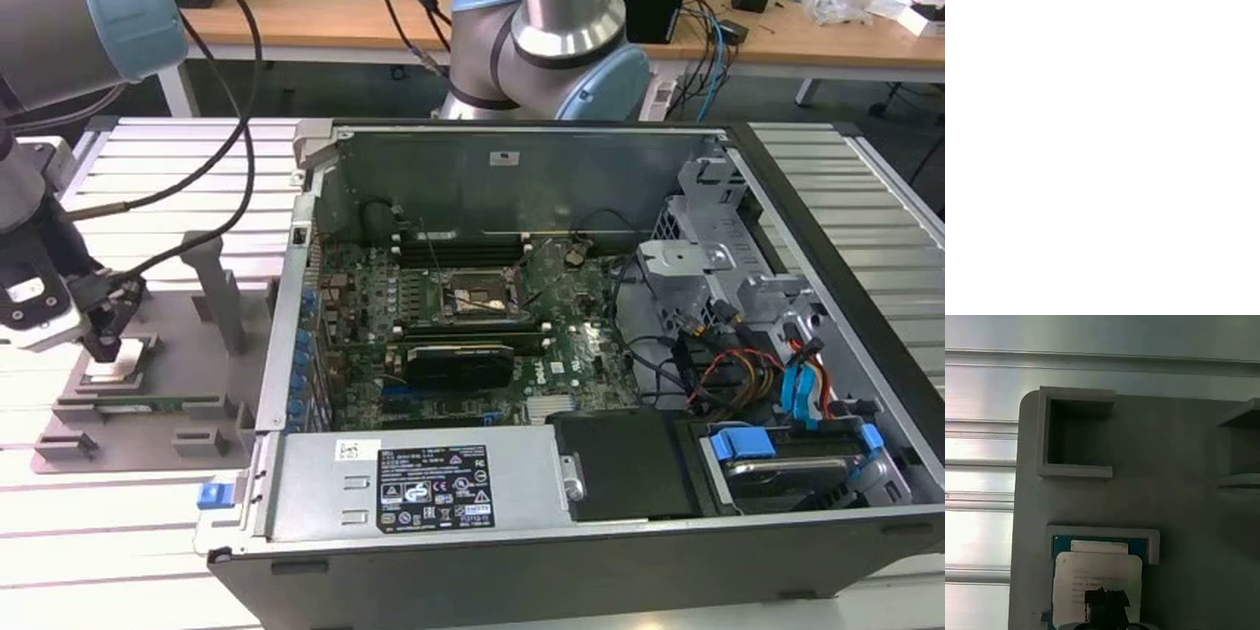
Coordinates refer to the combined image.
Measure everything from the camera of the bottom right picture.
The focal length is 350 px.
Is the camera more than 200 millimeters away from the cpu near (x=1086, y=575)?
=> No.
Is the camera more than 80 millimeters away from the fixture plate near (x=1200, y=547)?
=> Yes.
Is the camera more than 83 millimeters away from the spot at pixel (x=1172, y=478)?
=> Yes.
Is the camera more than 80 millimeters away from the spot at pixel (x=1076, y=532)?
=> Yes.
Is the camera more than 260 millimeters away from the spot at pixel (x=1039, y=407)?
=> No.
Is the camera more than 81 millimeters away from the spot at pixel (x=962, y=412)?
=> Yes.
